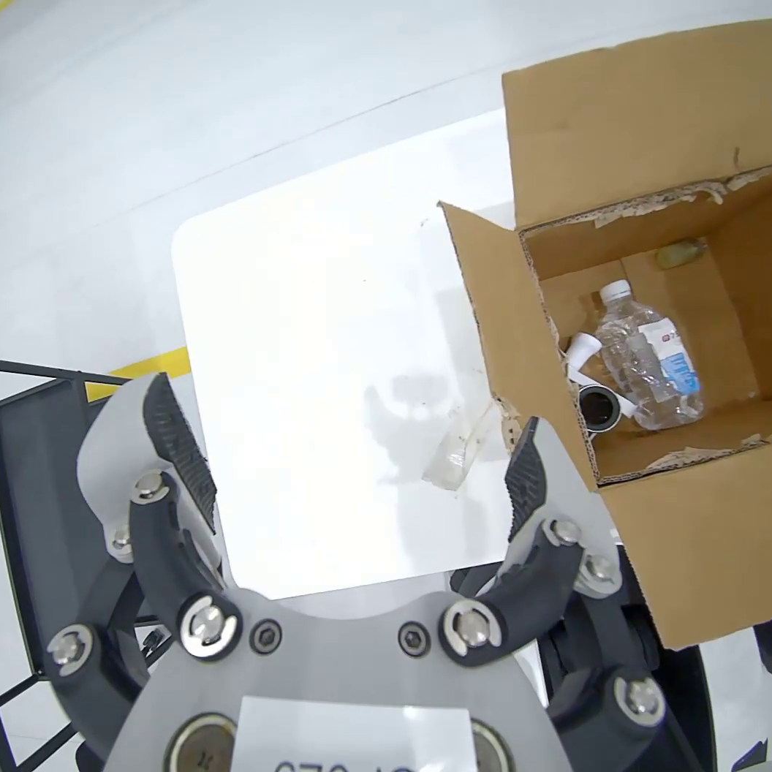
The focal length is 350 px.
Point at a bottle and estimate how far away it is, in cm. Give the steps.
Position in the image: (646, 357)
Endpoints: (611, 283), (677, 424)
Size in the image = √((677 - 611)² + (424 - 283)²) = 156 px
Physical size ≈ 17.6 cm
Distance = focal length × physical size / size in the image = 350 × 17.6 / 156 = 39.5 cm
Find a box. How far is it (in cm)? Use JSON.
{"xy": [643, 145], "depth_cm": 26.7}
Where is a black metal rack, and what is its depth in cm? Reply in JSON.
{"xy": [36, 430], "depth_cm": 94.3}
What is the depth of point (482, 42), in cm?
112.9
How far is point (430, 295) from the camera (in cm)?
47.6
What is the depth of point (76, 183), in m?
1.398
